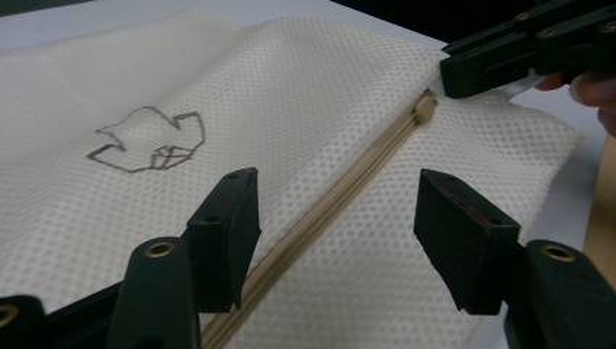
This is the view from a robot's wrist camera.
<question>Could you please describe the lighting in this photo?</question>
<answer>Soft and somewhat dim.</answer>
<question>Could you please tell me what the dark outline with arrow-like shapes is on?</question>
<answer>It is on a white, textured piece of fabric.</answer>
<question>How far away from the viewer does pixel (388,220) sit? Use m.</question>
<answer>0.120 metres</answer>
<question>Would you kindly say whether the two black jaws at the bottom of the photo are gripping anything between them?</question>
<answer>No, those two jaws are open and are not gripping anything between them.</answer>
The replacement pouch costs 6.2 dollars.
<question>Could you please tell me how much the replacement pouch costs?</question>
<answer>The replacement pouch costs 6.2 dollars.</answer>
